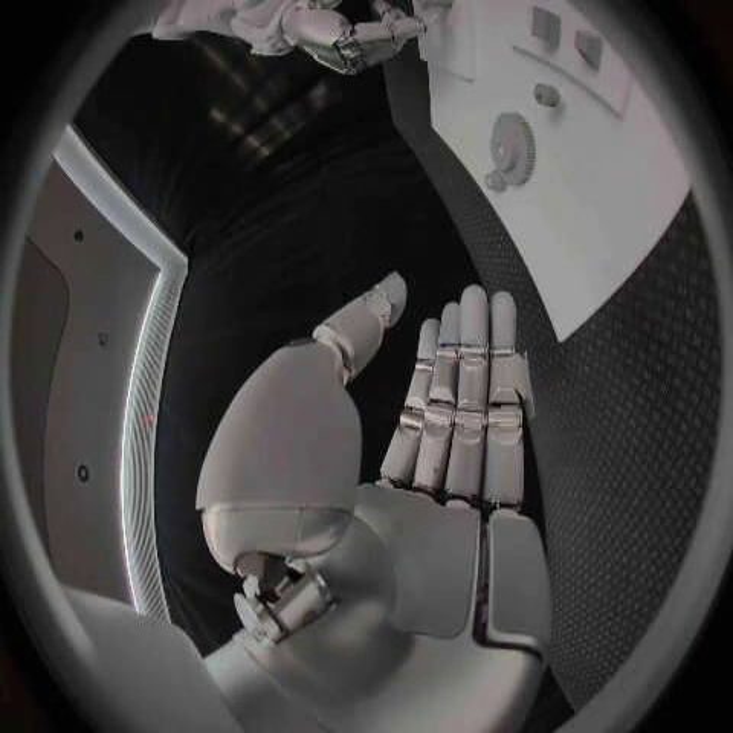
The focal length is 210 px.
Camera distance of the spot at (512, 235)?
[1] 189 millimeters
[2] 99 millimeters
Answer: [1] 189 millimeters
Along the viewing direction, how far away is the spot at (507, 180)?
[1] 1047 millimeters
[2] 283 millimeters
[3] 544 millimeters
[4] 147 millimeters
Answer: [4] 147 millimeters
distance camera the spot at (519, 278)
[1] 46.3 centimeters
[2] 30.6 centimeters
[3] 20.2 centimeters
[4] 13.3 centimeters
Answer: [3] 20.2 centimeters
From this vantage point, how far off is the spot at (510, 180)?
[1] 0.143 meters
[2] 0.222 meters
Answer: [1] 0.143 meters
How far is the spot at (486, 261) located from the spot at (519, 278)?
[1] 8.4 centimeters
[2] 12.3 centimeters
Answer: [1] 8.4 centimeters
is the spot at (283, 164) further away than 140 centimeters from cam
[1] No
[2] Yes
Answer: [1] No
